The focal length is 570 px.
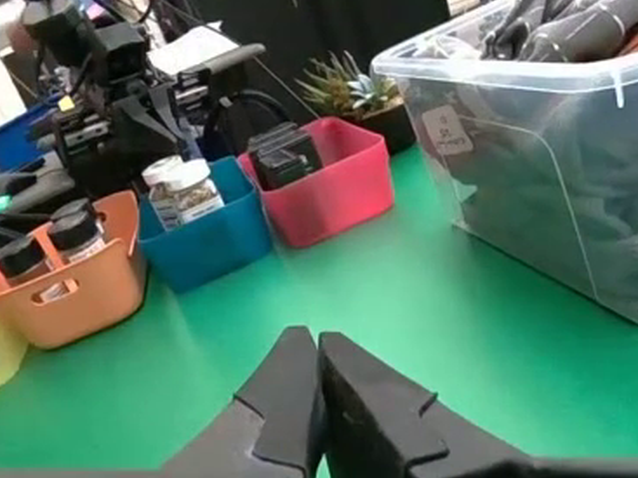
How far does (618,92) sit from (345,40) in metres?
1.96

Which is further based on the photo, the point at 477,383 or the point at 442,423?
the point at 477,383

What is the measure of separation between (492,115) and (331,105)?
0.38 meters

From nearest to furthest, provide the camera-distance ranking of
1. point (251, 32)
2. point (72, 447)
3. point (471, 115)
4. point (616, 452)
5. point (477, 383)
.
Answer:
1. point (616, 452)
2. point (477, 383)
3. point (471, 115)
4. point (72, 447)
5. point (251, 32)

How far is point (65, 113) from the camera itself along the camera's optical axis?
1.837 ft

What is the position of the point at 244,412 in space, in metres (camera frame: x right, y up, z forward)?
(-0.010, -0.022, 0.070)

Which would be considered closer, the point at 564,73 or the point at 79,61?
the point at 564,73

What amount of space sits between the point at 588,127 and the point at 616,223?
55 mm

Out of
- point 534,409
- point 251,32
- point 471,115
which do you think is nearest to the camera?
point 534,409

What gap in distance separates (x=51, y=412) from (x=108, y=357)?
70 millimetres

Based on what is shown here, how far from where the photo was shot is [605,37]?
329 millimetres

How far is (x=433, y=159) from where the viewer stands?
1.475ft

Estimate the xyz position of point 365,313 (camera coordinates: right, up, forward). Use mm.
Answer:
(32, -54, 413)

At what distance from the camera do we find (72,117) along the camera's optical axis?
562 millimetres

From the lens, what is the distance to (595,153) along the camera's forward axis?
0.900 feet

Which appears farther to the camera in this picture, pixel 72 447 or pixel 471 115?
pixel 72 447

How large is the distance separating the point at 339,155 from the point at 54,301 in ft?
1.20

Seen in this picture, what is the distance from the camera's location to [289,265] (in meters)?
0.54

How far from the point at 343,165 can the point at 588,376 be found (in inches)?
11.64

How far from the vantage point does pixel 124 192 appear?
72.6cm

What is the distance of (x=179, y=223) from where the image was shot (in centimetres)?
54.9

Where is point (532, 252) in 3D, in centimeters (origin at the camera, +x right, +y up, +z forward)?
(13.6, -0.9, 37.7)

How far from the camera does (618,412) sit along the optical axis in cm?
27.1
